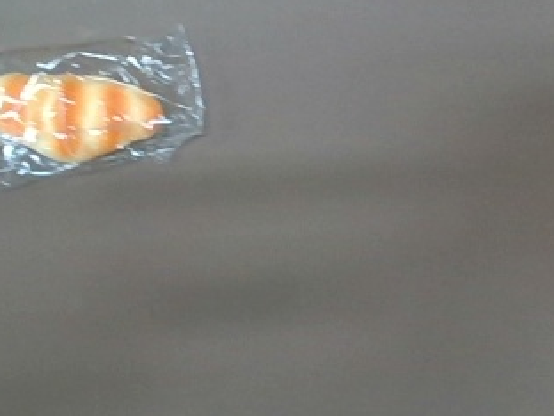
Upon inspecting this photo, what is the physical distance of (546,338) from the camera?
601mm

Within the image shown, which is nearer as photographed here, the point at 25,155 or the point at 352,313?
the point at 25,155

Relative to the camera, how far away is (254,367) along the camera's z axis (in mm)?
572

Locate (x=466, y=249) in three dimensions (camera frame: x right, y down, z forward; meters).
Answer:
(0.156, 0.035, 0.568)

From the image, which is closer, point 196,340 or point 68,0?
point 68,0

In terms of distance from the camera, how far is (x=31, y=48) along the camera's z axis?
0.483 meters

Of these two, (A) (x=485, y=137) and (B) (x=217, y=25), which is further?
(A) (x=485, y=137)

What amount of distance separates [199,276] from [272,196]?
0.086 m

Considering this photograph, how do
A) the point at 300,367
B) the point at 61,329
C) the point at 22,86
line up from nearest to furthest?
the point at 22,86, the point at 61,329, the point at 300,367

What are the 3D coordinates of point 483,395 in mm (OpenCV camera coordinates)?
(183, 166, 609)

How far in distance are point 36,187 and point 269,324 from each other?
0.694 feet

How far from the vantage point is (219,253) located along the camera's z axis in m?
0.542

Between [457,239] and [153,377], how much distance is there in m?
0.274

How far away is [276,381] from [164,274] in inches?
5.27

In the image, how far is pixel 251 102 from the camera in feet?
1.686

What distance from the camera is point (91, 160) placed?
50.8cm

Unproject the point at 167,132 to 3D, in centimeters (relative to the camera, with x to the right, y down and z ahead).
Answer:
(-7.9, -5.5, 50.0)

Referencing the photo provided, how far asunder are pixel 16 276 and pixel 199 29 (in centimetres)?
23.4

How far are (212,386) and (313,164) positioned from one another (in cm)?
20.4

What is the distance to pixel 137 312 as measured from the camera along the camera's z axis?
0.546 m

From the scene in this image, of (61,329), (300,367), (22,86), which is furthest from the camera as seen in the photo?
(300,367)

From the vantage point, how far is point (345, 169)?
537 mm

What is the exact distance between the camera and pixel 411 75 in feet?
1.717
